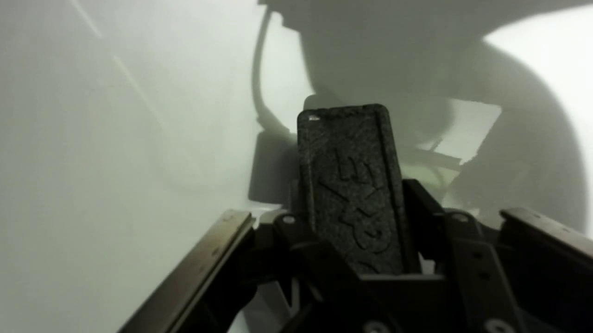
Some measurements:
the spot at pixel (289, 232) observed depth ... 11.3 cm
the spot at pixel (314, 223) depth ... 14.6 cm
the spot at pixel (391, 218) / the spot at pixel (326, 218) distance ... 2.9 cm
direct distance the spot at pixel (289, 232)–the spot at pixel (314, 223) ... 3.5 cm
the spot at pixel (385, 186) to the spot at pixel (308, 139) dist ... 4.2 cm
viewer distance to the spot at pixel (385, 186) ... 15.6 cm
depth of the spot at pixel (324, 188) ... 15.5 cm
the spot at pixel (326, 218) camera distance ... 14.9 cm
